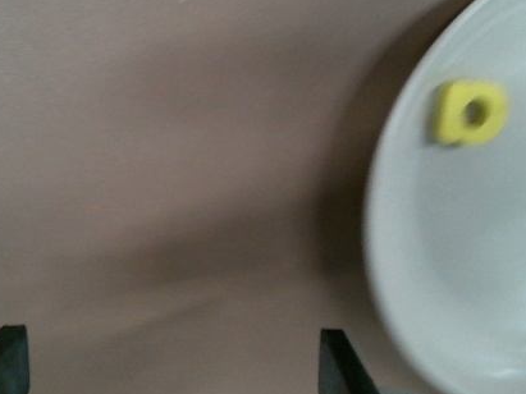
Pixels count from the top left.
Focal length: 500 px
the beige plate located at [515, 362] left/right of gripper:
Right.
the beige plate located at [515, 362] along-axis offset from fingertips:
4.7 cm.
